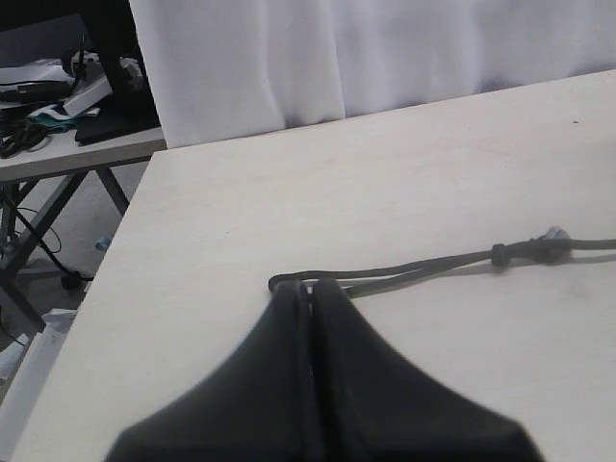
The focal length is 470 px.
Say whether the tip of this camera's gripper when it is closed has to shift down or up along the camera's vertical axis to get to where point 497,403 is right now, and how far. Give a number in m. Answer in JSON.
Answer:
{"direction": "down", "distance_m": 0.085}

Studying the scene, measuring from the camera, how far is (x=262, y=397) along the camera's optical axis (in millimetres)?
65

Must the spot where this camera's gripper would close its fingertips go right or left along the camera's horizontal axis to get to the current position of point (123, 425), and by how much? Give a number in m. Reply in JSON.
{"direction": "left", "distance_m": 0.123}

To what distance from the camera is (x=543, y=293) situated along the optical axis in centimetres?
35.2

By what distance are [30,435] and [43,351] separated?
61.6cm

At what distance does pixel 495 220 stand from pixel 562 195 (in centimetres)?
7.3

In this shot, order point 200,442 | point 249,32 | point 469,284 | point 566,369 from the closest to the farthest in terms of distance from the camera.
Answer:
point 200,442, point 566,369, point 469,284, point 249,32

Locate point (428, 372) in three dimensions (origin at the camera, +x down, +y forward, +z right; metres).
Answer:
(0.107, 0.313, 0.080)

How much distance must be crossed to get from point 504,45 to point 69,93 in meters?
0.737

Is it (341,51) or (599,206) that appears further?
(341,51)

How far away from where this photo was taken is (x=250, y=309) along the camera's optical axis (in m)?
0.388

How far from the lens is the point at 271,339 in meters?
0.085

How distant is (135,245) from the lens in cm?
49.3

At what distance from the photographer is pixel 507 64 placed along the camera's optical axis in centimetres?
65.6

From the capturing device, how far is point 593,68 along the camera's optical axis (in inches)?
26.35

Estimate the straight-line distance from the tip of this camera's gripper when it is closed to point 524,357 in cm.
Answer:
24.5

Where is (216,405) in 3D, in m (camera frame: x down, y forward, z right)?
(0.026, 0.063, -0.012)

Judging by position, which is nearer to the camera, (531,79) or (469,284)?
(469,284)

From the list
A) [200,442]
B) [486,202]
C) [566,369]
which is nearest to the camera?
[200,442]

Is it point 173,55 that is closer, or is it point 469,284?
point 469,284

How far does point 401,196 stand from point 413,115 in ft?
0.669

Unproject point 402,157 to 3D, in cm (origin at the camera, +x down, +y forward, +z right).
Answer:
(-6.1, 55.5, 11.3)

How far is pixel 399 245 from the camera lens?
1.387ft

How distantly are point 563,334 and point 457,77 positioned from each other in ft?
1.406

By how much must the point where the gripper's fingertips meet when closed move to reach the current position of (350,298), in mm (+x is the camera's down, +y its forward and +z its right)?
(40, 260, 34)

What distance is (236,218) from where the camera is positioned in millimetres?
505

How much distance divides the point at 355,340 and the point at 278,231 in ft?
1.278
